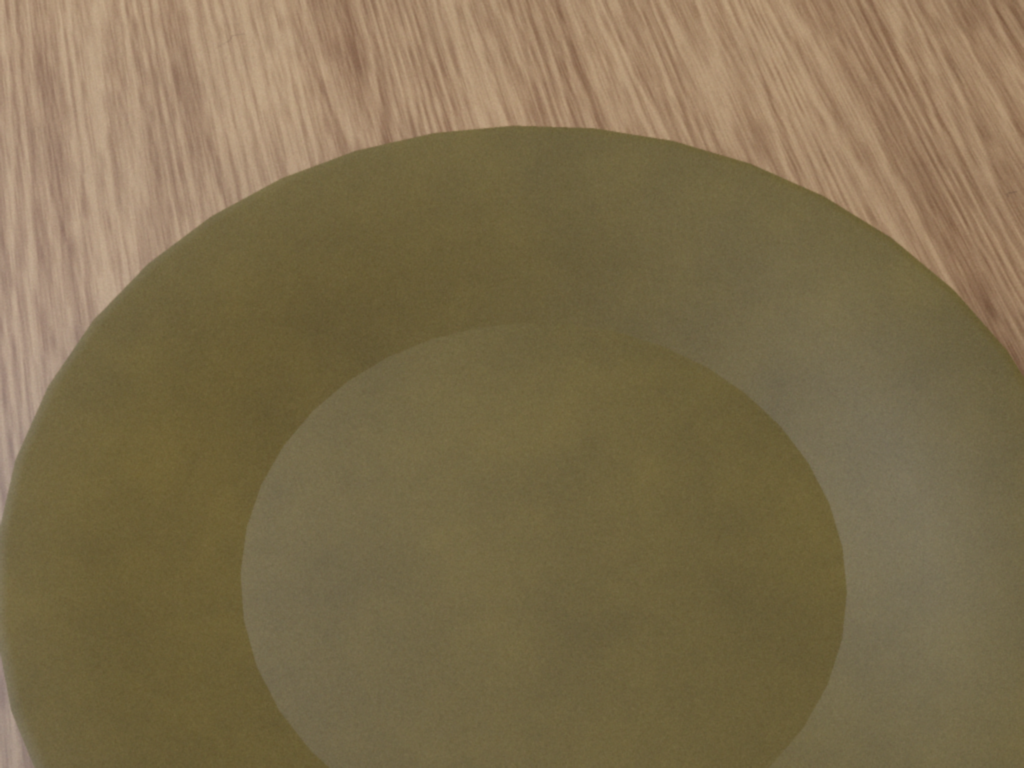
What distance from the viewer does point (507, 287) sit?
19.49 inches

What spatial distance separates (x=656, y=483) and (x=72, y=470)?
0.148 metres

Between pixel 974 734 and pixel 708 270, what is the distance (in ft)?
0.494

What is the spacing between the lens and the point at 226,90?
1.800ft

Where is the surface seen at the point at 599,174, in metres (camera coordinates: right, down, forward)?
(0.025, -0.059, 0.504)

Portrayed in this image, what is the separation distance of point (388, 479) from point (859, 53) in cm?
21.9

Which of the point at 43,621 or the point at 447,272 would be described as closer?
the point at 43,621

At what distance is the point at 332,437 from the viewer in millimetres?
468

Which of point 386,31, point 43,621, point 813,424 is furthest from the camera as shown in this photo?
point 386,31

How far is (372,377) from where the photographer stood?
480 millimetres

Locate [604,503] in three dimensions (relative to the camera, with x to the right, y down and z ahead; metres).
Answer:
(0.024, 0.031, 0.458)

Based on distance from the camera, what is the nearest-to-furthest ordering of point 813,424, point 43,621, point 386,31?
point 43,621, point 813,424, point 386,31

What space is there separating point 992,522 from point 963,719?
0.055 meters

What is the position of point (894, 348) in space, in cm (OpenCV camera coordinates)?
(10.2, -0.9, 47.3)

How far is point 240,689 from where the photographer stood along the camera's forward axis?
0.422m

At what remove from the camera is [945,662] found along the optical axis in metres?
0.423

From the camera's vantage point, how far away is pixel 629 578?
1.458 feet

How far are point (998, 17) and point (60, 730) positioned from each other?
37.0 centimetres

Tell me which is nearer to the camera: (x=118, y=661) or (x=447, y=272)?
(x=118, y=661)

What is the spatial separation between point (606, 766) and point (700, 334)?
0.130 m

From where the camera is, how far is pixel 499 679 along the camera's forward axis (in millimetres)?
427

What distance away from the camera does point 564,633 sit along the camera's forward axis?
43.5 centimetres
